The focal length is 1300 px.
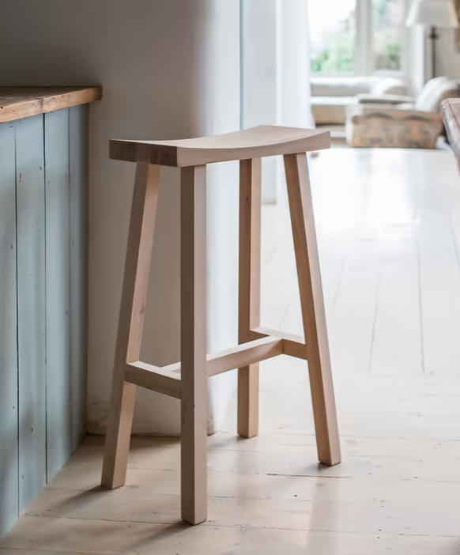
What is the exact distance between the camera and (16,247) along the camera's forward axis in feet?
8.67

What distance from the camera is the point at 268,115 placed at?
8.34 meters

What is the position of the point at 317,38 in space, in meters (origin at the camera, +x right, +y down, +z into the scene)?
(1.20, -3.29, 17.92)

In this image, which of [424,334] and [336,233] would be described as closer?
[424,334]

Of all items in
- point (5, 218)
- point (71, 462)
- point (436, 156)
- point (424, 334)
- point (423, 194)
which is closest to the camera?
point (5, 218)

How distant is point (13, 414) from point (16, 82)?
0.96 metres

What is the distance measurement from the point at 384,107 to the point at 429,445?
10114 millimetres

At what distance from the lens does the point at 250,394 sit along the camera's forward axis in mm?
3393

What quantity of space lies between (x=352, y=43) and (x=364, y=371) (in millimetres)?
14014

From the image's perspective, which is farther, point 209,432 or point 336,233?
point 336,233

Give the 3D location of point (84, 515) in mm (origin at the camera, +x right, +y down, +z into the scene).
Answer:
(-310, 508, 2785)

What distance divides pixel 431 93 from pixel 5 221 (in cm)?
1103

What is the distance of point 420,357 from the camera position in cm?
438

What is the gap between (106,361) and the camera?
3409mm

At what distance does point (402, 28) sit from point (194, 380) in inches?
595

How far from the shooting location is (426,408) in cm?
372

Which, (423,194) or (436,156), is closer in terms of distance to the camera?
(423,194)

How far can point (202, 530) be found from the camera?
8.81 feet

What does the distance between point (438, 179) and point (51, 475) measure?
7.42 metres

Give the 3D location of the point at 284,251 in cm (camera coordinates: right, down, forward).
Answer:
(29, -13, 677)

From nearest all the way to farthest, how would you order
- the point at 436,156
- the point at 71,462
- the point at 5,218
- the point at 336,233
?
the point at 5,218, the point at 71,462, the point at 336,233, the point at 436,156

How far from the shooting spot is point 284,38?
8.98 m

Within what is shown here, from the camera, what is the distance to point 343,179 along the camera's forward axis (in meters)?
10.5
